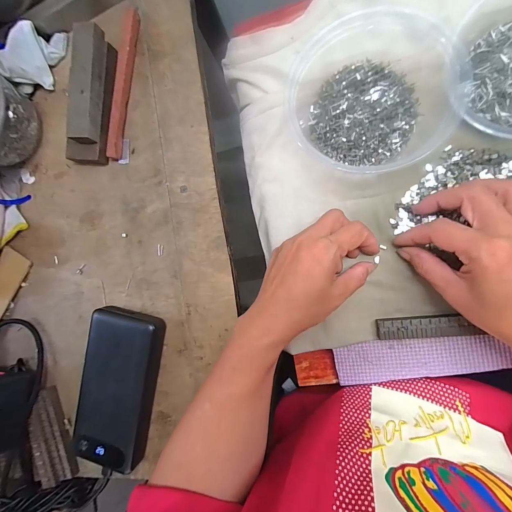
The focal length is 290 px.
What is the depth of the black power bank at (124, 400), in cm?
29.8
